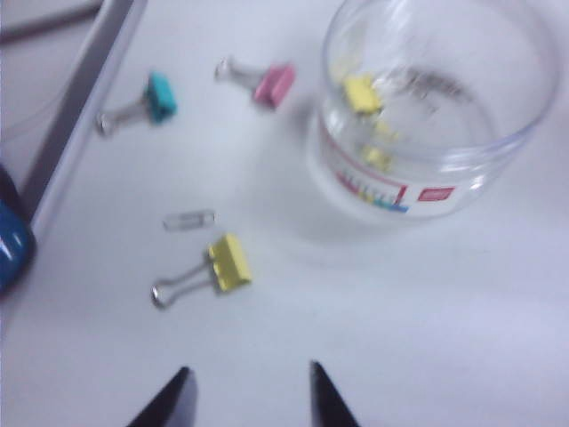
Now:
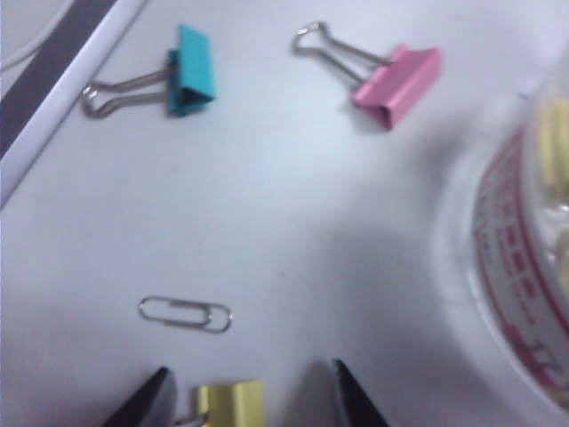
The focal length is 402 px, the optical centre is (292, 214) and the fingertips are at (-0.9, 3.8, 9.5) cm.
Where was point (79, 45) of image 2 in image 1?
[89, 90]
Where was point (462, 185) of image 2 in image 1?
[315, 128]
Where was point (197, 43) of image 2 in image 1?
[162, 78]
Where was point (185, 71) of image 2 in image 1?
[159, 96]
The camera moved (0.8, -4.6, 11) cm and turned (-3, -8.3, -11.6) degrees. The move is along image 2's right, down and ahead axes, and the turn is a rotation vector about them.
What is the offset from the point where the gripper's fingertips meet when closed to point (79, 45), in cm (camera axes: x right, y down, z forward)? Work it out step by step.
Same point in image 1: (89, 90)
Lens distortion: small
With the camera's turn undone = (89, 90) rotated by (3, 8.3, 11.6) degrees = (183, 43)
Parallax in x = 183 - 79 = 104 px
Pixels from centre = 183 - 292 = -109 px
Depth = (focal length * move right - pixels from centre * move ahead) / parallax = (402 * 0.8 - (-109) * 11) / 104 = (321.6 - (-1199)) / 104 = 1520.6 / 104 = 14.6 cm
Right of the camera = (x - centre x) * depth / focal length = (79 - 292) * 14.6 / 402 = -7.7 cm
Down from the camera = (y - centre y) * depth / focal length = (45 - 214) * 14.6 / 402 = -6.1 cm
From the fingertips = (right, down, depth) - fingertips = (-7.7, -6.1, 14.6) - (-0.9, 3.8, 9.5) = (-6.8, -9.9, 5.1) cm
Between the fingers? no
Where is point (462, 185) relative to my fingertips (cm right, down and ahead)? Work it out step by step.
Same point in image 1: (315, 128)
Lens distortion: small
With the camera's turn undone = (315, 128) rotated by (3, 8.3, 11.6) degrees = (394, 116)
Parallax in y = 116 - 185 = -69 px
Pixels from centre = 116 - 214 = -98 px
Depth = (focal length * move down - pixels from centre * move ahead) / parallax = (402 * (-4.6) - (-98) * 11) / (-69) = (-1849.2 - (-1078)) / (-69) = -771.2 / (-69) = 11.2 cm
Right of the camera = (x - centre x) * depth / focal length = (462 - 292) * 11.2 / 402 = 4.7 cm
Down from the camera = (y - centre y) * depth / focal length = (185 - 214) * 11.2 / 402 = -0.8 cm
From the fingertips = (right, down, depth) - fingertips = (4.7, -0.8, 11.2) - (-0.9, 3.8, 9.5) = (5.6, -4.6, 1.7) cm
Between the fingers? no
